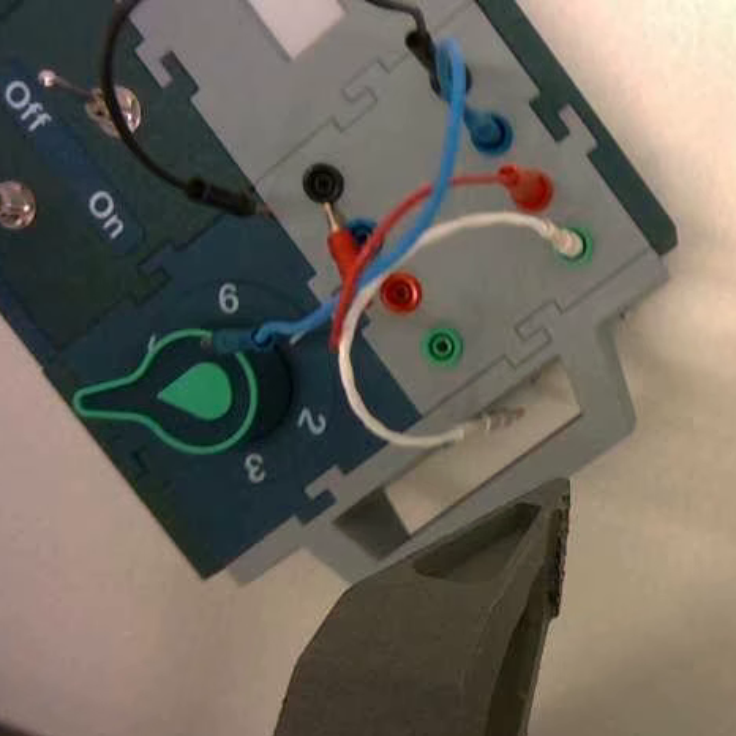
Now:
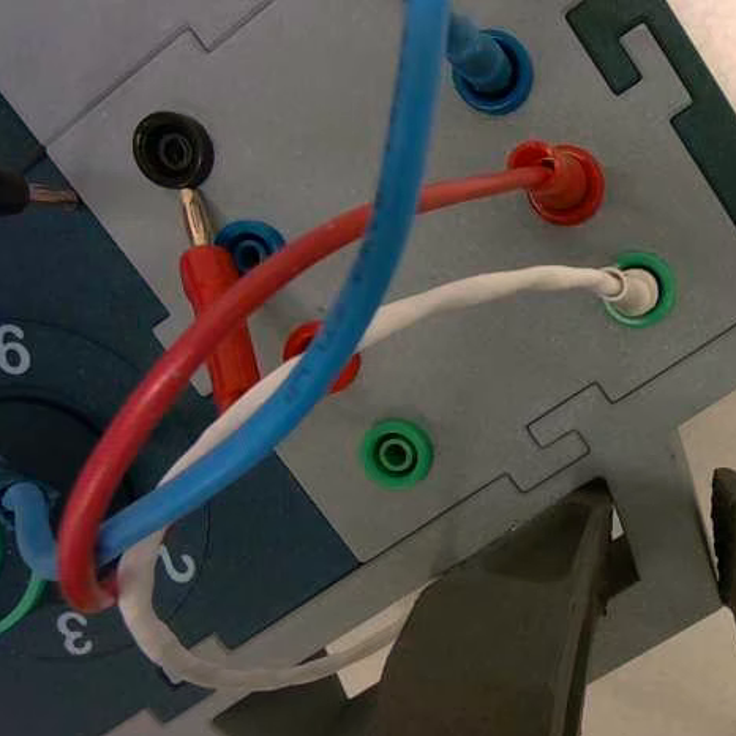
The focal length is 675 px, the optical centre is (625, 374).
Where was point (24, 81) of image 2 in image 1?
[246, 152]
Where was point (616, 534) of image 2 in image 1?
[569, 393]
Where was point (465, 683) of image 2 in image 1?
on the gripper
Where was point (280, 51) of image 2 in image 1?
[380, 128]
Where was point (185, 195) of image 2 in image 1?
[327, 206]
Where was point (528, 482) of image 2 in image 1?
[517, 360]
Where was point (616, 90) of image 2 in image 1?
[556, 140]
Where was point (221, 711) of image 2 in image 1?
[340, 514]
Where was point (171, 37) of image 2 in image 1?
[322, 125]
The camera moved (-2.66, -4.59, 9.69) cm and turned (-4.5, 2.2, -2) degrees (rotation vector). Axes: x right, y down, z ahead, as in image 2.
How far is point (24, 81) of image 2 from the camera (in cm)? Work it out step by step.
Same point in image 1: (246, 152)
Lens distortion: small
Without the rotation = (246, 152) rotated by (4.5, -2.2, 2) degrees = (208, 71)
Shift in x = 208 - 24 = 184 px
Pixels from centre = 208 - 625 = -417 px
Depth = (focal length * move right - pixels from centre * move ahead) / shift = (675 * (-2.66) - (-417) * 9.69) / 184 = (-1795.5 - (-4040.73)) / 184 = 2245.23 / 184 = 12.2 cm
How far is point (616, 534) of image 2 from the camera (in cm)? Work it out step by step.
Same point in image 1: (569, 393)
Lens distortion: small
Without the rotation = (569, 393) rotated by (4.5, -2.2, 2) degrees = (543, 337)
Shift in y = 337 - 534 = -197 px
Pixels from centre = 337 - 374 = -37 px
Depth = (focal length * move down - pixels from centre * move ahead) / shift = (675 * (-4.59) - (-37) * 9.69) / (-197) = (-3098.25 - (-358.53)) / (-197) = -2739.72 / (-197) = 13.9 cm
